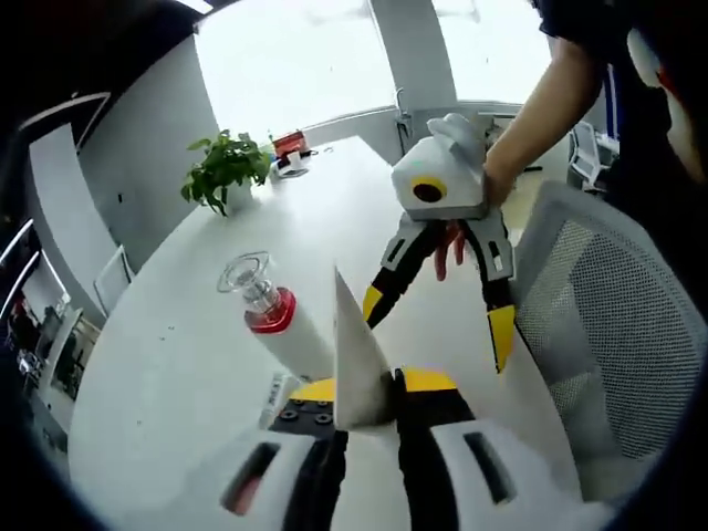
From this vantage point, how far off is the surface at [422, 71]?
1.66 m
For this image, determine the depth of the surface at [207, 414].
0.22 m
Please give distance of the surface at [248, 125] from the surface at [422, 71].
1.82 m
Estimate the camera's range to the surface at [248, 125].
1.86 m
How far do you reckon the surface at [290, 272] is from the surface at [495, 175]?
0.36 m
